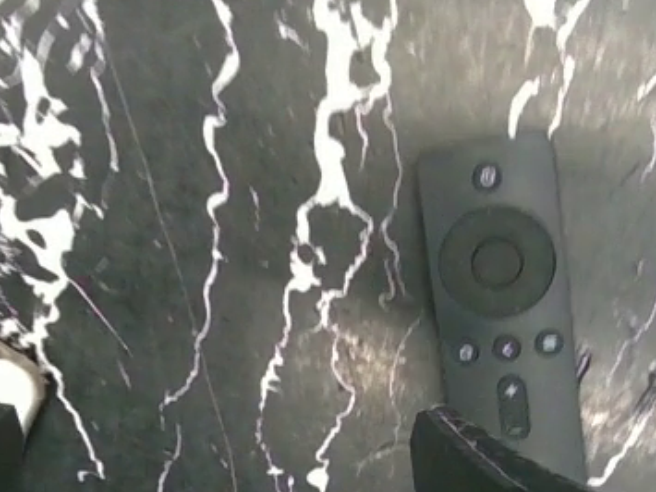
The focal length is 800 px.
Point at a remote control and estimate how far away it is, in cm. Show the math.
Position in the image: (488, 180)
Edge pixels: (437, 319), (569, 305)
Apparent size = √((569 − 437)² + (319 − 305)²) = 133 px
Physical size ≈ 3.7 cm
Distance = focal length × physical size ÷ apparent size = 800 × 3.7 ÷ 133 = 22.3 cm
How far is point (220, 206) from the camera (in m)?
0.259
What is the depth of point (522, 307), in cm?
23.0
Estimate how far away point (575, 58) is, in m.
0.224
